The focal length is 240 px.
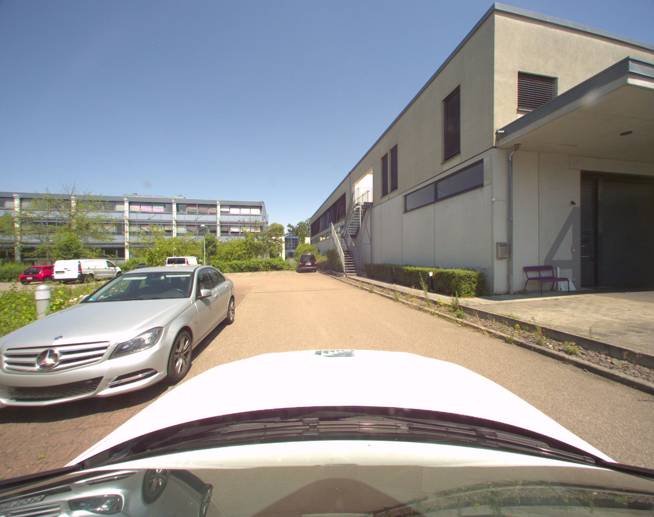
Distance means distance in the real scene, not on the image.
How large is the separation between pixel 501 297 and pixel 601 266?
5.68 m

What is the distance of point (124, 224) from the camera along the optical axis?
111 ft

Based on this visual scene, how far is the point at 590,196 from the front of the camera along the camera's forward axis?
923cm

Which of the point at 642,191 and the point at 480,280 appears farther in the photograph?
the point at 642,191

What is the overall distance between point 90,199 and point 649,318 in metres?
43.6

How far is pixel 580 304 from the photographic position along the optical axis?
20.5 feet

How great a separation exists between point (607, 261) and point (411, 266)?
7.25 meters

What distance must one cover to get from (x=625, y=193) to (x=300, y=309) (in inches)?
526

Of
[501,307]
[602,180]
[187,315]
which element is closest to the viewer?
[187,315]

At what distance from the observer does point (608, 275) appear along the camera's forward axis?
9411 mm

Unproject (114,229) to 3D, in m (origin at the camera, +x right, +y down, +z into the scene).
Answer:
(-30.19, -3.76, 33.97)

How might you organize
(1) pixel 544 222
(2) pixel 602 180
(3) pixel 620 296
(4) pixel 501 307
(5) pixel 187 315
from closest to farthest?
(5) pixel 187 315 → (4) pixel 501 307 → (3) pixel 620 296 → (1) pixel 544 222 → (2) pixel 602 180

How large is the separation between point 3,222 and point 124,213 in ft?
34.8

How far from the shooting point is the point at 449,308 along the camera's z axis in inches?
254

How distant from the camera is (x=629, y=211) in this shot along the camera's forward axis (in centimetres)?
966

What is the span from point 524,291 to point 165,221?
41.2 meters

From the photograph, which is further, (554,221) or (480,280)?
(554,221)

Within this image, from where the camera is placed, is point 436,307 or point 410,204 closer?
point 436,307

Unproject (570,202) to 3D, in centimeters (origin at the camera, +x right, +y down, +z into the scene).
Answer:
(830, -188, 852)

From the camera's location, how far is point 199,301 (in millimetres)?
3977

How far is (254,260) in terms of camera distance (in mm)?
26779

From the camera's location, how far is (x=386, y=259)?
15838mm

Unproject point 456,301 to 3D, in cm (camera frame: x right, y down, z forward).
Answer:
(321, 114, 631)
